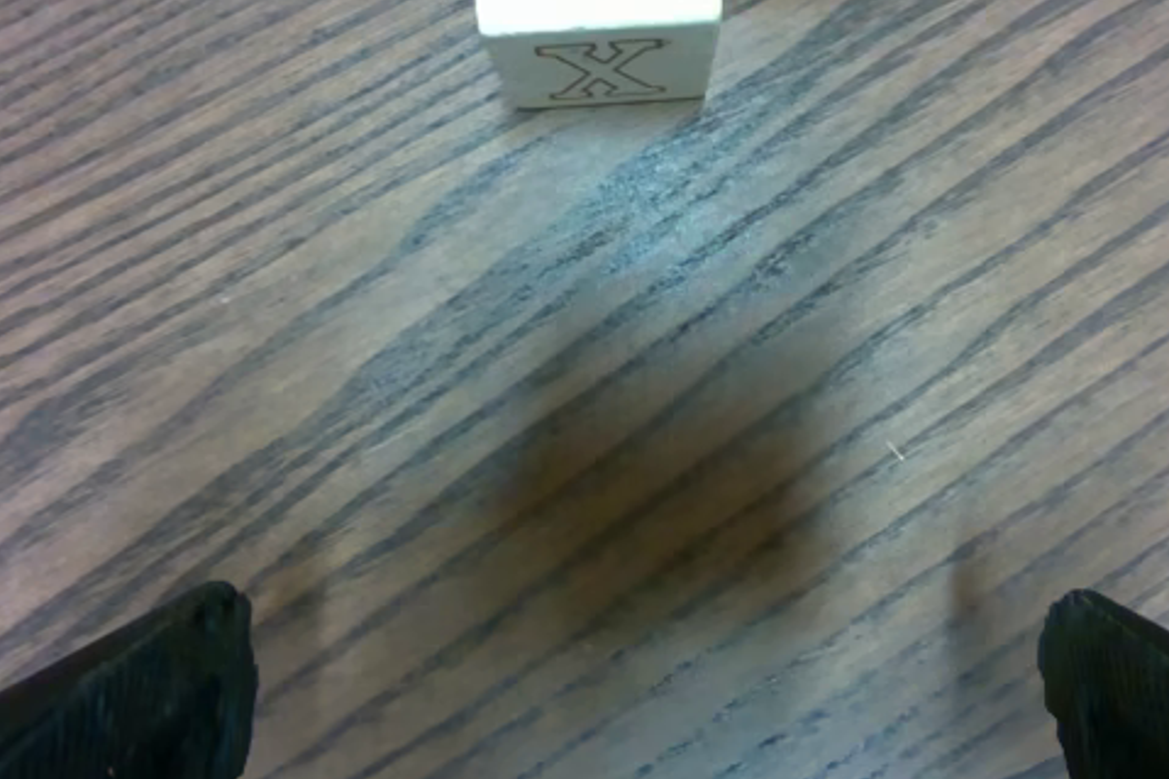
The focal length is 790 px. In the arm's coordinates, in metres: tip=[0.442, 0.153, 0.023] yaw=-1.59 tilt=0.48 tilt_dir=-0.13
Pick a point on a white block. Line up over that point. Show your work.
White block: at (596, 1)
Going straight down, the gripper lands at: (656, 574)
Gap right in the picture ≈ -0.009 m
Gap up in the picture ≈ 0.075 m
Picture right, in the arm's axes = (cos(yaw), sin(yaw)) = (cos(-1.59), sin(-1.59)) = (-0.019, -1.000)
Picture up, in the arm's axes = (-sin(yaw), cos(yaw)) = (1.000, -0.019)
Move = gap right × picture right + gap up × picture up = -0.009 × (-0.019, -1.000) + 0.075 × (1.000, -0.019) = (0.075, 0.008) m
Target = tip + move = (0.442, 0.153) + (0.075, 0.008) = (0.517, 0.161) m
Length of the move = √(0.075² + 0.008²) = 0.075 m
Lined up before moving (within 0.02 m)? 0.075 ≥ 0.02, so no
